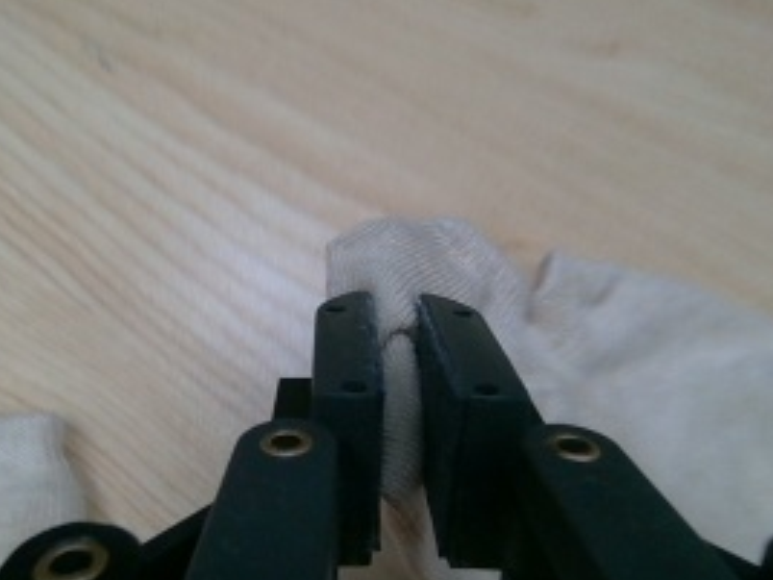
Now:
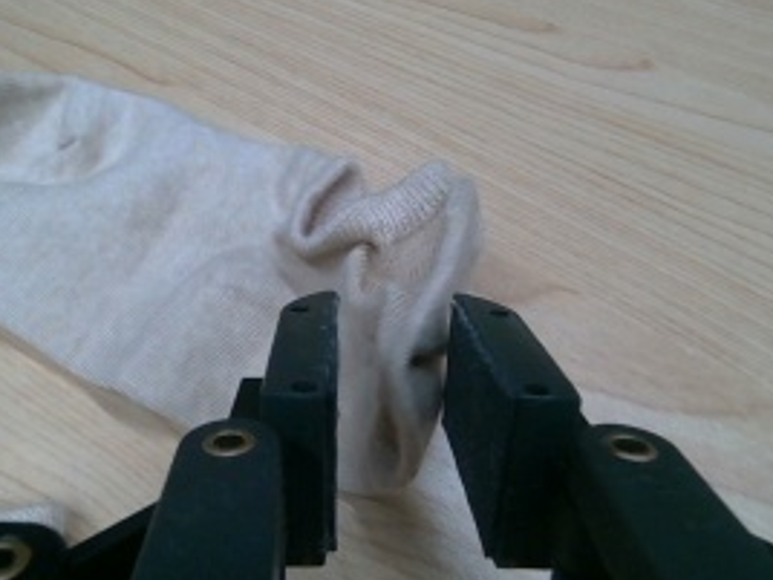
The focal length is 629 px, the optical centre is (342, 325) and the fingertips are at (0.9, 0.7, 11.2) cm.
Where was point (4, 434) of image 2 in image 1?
[0, 353]
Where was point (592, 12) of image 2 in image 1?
out of view
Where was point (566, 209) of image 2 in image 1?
[537, 174]
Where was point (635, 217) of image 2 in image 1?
[598, 185]
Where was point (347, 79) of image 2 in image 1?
[337, 43]
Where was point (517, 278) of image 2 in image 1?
[492, 232]
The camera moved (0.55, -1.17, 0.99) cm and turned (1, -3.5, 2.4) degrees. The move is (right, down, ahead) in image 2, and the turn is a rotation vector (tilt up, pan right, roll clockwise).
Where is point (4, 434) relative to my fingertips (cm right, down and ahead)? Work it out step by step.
Match in image 1: (0, 353)
Lens distortion: small
With the camera's turn undone = (0, 353) rotated by (-1, 3.5, -2.4) degrees = (50, 376)
Disparity in y = 376 - 434 = -58 px
Pixels from centre = 376 - 325 = 51 px
Depth = (focal length * move down - pixels from centre * move ahead) / disparity = (629 * (-1.17) - 51 * 0.99) / (-58) = (-735.93 - 50.49) / (-58) = -786.42 / (-58) = 13.6 cm
Right of the camera = (x - centre x) * depth / focal length = (4 - 342) * 13.6 / 629 = -7.3 cm
Down from the camera = (y - centre y) * depth / focal length = (434 - 325) * 13.6 / 629 = 2.4 cm
From the fingertips = (right, down, depth) - fingertips = (-7.3, 2.4, 13.6) - (0.9, 0.7, 11.2) = (-8.2, 1.7, 2.4) cm
Between the fingers? no
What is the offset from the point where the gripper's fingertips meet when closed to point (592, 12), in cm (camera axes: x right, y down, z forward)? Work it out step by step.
Match in image 1: out of view, so can't triangulate
Depth ~ 21.2 cm
Right of the camera = (x - centre x) * depth / focal length = (592 - 342) * 21.2 / 629 = 8.4 cm
Down from the camera = (y - centre y) * depth / focal length = (12 - 325) * 21.2 / 629 = -10.5 cm
From the fingertips = (right, down, depth) - fingertips = (8.4, -10.5, 21.2) - (0.9, 0.7, 11.2) = (7.5, -11.2, 10.0) cm
Between the fingers? no
